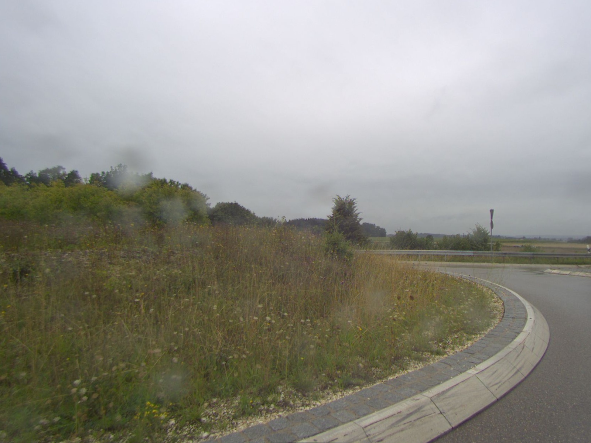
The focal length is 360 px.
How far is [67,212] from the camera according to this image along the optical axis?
10.3 meters

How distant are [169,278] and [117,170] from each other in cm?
5218

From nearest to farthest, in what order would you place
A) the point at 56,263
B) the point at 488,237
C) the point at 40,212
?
the point at 56,263 → the point at 40,212 → the point at 488,237

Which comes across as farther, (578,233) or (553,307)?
(578,233)

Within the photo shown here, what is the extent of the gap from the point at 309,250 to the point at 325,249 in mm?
1424

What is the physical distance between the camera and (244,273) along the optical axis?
6.66 m

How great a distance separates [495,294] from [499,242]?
976 inches

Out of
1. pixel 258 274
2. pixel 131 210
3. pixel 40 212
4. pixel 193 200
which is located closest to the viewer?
pixel 258 274

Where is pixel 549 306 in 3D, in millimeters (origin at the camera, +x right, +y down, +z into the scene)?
(5264, 1695, 7297)

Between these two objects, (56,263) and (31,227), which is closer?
(56,263)

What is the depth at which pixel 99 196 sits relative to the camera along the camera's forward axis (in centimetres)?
1069

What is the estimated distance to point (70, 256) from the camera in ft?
20.3

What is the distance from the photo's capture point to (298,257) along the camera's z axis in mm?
8437

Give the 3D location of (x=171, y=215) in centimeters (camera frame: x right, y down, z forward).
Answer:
(-394, -20, 1180)

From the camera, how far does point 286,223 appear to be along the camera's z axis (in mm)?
12316

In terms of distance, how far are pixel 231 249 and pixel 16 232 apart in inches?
150

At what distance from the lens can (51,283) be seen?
4.97 metres

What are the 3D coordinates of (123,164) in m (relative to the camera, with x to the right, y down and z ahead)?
(-24.32, -7.82, 52.61)

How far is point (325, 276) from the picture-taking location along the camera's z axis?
7.60 meters

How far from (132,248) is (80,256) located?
89cm

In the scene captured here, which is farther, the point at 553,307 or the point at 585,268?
the point at 585,268

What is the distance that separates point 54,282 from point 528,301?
8100mm

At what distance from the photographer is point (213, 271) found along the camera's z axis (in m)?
6.58
